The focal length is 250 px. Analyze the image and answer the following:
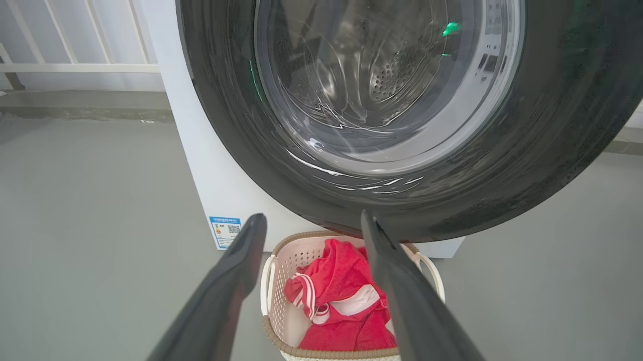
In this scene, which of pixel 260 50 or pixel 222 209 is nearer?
pixel 260 50

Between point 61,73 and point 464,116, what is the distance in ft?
4.828

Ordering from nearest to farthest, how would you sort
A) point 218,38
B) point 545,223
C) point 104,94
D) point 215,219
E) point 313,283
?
point 218,38 → point 313,283 → point 215,219 → point 545,223 → point 104,94

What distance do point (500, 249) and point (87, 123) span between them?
4.921 feet

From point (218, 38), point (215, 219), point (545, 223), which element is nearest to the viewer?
point (218, 38)

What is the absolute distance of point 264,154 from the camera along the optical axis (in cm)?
38.5

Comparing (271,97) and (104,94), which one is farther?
(104,94)

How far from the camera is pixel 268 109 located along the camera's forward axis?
1.215 feet

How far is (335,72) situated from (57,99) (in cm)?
127.4

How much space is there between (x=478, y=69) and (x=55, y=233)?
3.020ft

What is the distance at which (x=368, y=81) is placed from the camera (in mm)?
376

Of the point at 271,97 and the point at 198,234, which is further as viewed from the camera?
the point at 198,234

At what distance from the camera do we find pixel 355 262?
1.267 ft

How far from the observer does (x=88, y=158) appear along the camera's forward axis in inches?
30.94

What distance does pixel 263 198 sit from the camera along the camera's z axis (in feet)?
1.544

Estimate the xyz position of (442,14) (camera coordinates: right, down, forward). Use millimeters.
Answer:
(161, -210, 314)

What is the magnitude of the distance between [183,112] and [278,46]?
172 mm

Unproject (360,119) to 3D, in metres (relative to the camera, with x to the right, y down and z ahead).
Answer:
(0.069, -0.093, 0.411)

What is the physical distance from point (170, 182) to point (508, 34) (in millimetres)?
836

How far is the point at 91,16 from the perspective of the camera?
0.838m

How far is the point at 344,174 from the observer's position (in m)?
0.404

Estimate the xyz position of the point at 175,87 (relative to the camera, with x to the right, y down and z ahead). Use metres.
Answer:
(-0.207, -0.127, 0.352)

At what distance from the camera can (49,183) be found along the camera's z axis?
685mm
